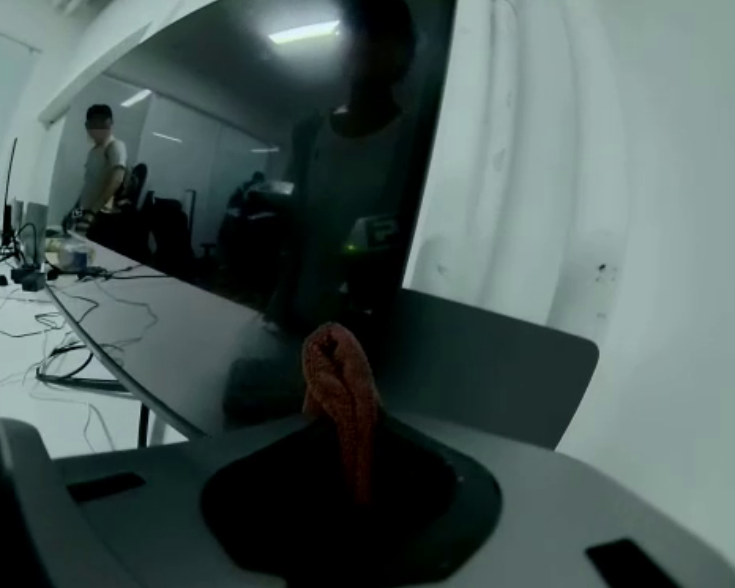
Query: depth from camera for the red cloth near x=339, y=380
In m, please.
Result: Its depth is about 0.095 m.
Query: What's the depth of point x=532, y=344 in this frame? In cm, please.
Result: It's 19.2 cm away.
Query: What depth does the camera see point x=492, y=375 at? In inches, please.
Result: It's about 7.9 in away.
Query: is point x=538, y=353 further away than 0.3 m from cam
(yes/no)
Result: No
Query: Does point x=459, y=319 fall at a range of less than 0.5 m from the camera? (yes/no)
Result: Yes
